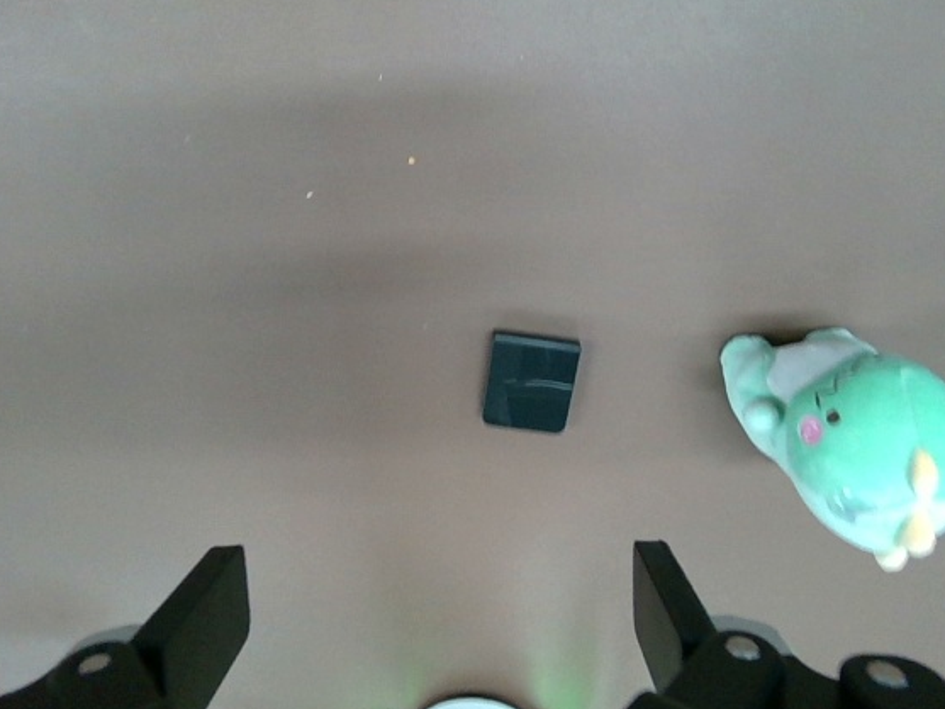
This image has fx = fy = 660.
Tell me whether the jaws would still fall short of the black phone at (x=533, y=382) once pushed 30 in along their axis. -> no
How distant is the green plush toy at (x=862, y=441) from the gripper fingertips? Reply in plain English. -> About 12.2 in straight-line.
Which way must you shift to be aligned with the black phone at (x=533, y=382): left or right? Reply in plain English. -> right
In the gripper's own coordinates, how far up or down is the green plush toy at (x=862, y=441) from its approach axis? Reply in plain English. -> Shift 1.4 in down.
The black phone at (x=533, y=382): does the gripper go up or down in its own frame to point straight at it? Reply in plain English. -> Move down.
